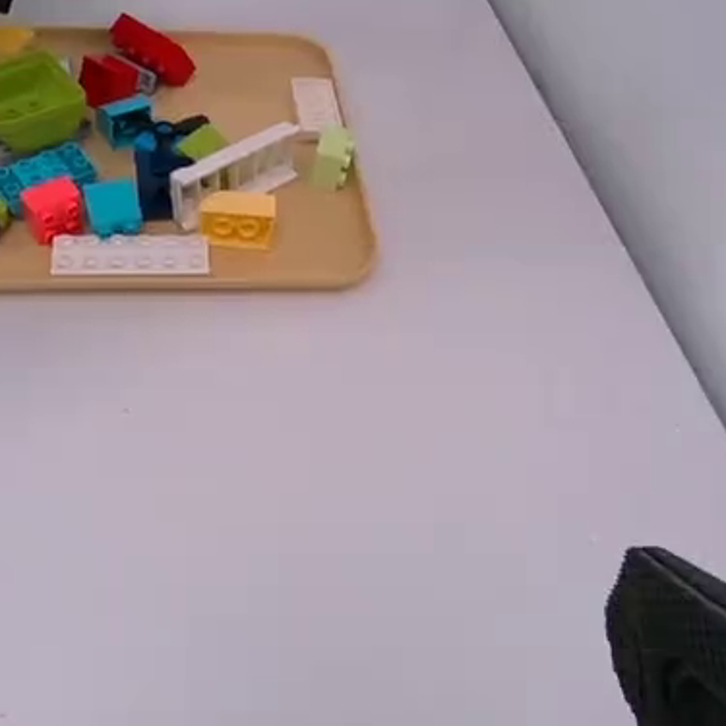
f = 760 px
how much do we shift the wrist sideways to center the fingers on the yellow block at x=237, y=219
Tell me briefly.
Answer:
0.011 m to the left or so.
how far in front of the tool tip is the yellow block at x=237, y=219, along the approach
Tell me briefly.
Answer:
Approximately 0.389 m.
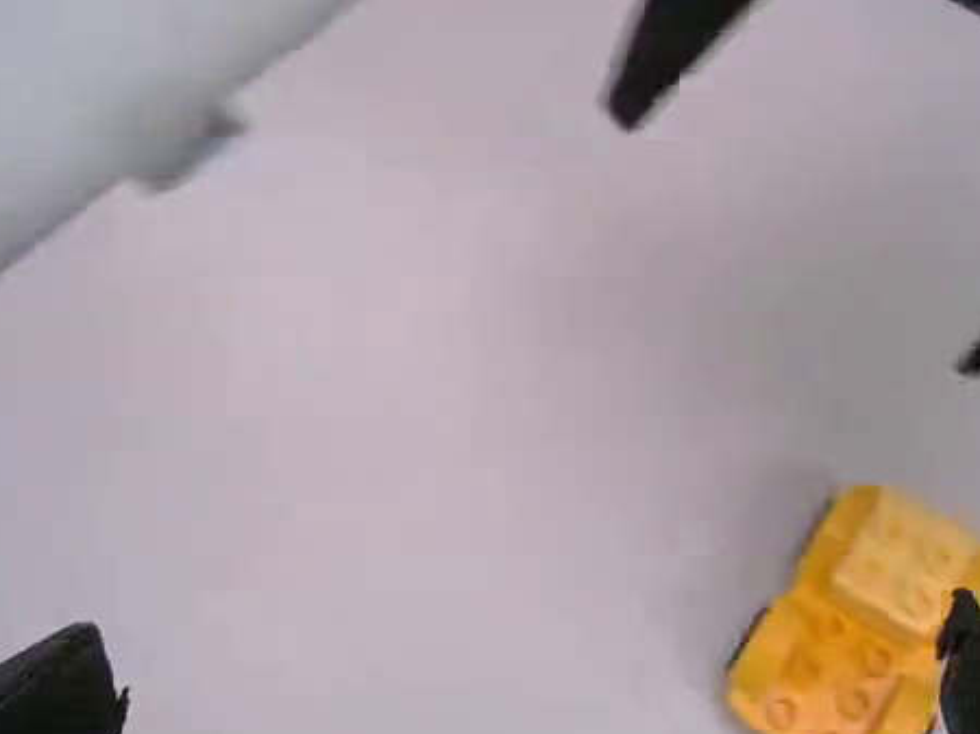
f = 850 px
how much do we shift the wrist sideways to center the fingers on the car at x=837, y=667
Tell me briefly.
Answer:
0.098 m to the right or so.
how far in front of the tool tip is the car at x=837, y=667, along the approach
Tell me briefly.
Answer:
Approximately 0.126 m.
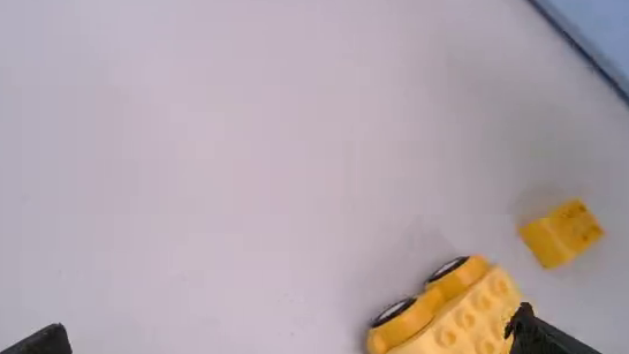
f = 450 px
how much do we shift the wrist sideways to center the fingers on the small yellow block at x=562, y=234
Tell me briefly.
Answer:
0.182 m to the right or so.
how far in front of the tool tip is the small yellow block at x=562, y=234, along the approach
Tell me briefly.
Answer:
Approximately 0.182 m.
